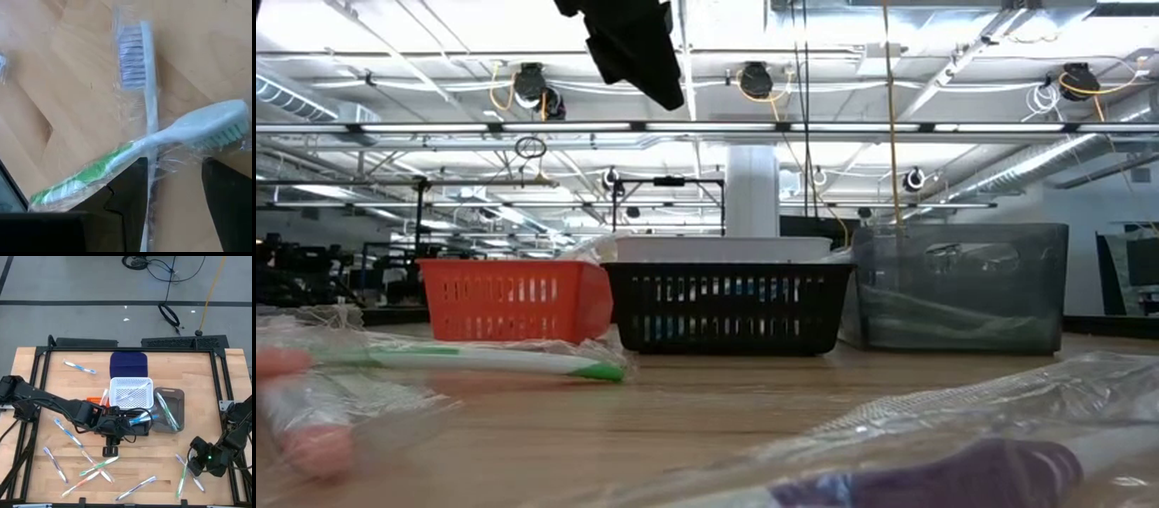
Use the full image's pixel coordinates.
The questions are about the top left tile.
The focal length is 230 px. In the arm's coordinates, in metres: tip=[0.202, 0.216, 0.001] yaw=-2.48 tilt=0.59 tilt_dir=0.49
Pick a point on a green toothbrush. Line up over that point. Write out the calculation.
Green toothbrush: at (152, 143)
Spot straight below the gripper: (178, 162)
Error right in the picture ≈ -0.011 m
Error up in the picture ≈ 0.011 m
Picture right, in the arm's axes = (cos(yaw), sin(yaw)) = (cos(-2.48), sin(-2.48)) = (-0.789, -0.614)
Picture up, in the arm's axes = (-sin(yaw), cos(yaw)) = (0.614, -0.789)
Move = error right × picture right + error up × picture up = -0.011 × (-0.789, -0.614) + 0.011 × (0.614, -0.789) = (0.015, -0.002) m
Goal = tip + move = (0.202, 0.216) + (0.015, -0.002) = (0.217, 0.214) m
Length of the move = √(0.015² + (-0.002)²) = 0.015 m
Lined up before moving (within 0.02 m)? 0.015 < 0.02, so yes
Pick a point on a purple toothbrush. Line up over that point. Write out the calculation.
Purple toothbrush: at (141, 78)
Spot straight below the gripper: (178, 162)
Error right in the picture ≈ -0.019 m
Error up in the picture ≈ 0.041 m
Picture right, in the arm's axes = (cos(yaw), sin(yaw)) = (cos(-2.48), sin(-2.48)) = (-0.789, -0.614)
Picture up, in the arm's axes = (-sin(yaw), cos(yaw)) = (0.614, -0.789)
Move = error right × picture right + error up × picture up = -0.019 × (-0.789, -0.614) + 0.041 × (0.614, -0.789) = (0.040, -0.021) m
Goal = tip + move = (0.202, 0.216) + (0.040, -0.021) = (0.242, 0.195) m
Length of the move = √(0.040² + (-0.021)²) = 0.045 m
Lined up before moving (within 0.02 m)? 0.045 ≥ 0.02, so no
